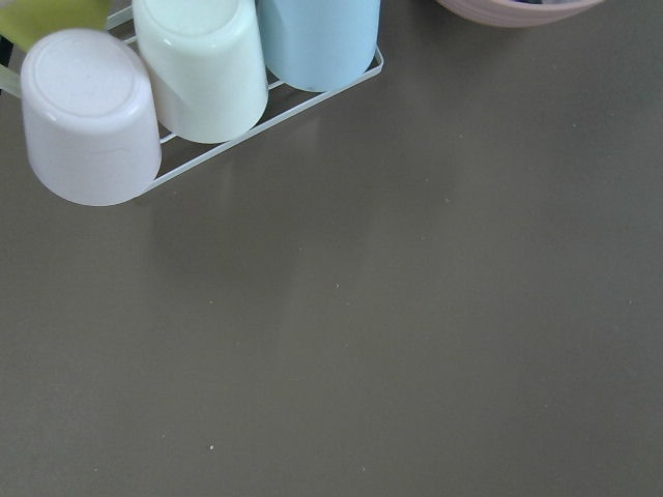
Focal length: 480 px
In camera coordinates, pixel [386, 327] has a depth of 0.38m.
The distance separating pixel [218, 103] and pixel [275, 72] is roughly 0.05m.
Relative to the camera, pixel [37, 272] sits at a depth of 0.38m.
